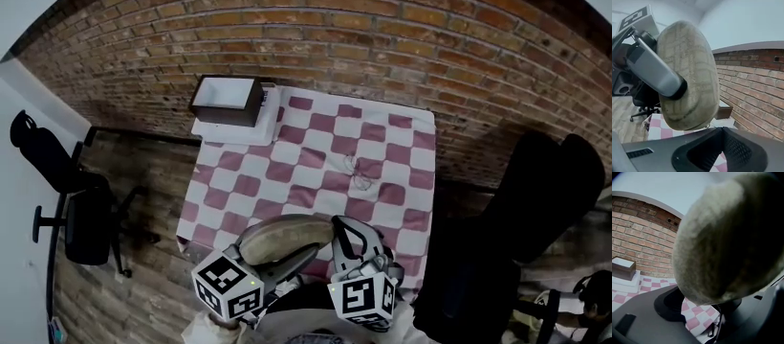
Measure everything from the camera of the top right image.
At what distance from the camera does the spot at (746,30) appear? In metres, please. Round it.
Approx. 0.50m.
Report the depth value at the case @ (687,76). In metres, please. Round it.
Approx. 0.11m.
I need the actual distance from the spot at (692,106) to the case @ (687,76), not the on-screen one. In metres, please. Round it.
Approx. 0.04m.
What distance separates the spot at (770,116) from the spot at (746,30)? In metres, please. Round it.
Approx. 0.69m.
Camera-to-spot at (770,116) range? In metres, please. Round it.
Approx. 0.33m.
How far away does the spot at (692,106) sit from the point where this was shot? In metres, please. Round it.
Approx. 0.10m.
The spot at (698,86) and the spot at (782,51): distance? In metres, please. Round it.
Approx. 0.63m.
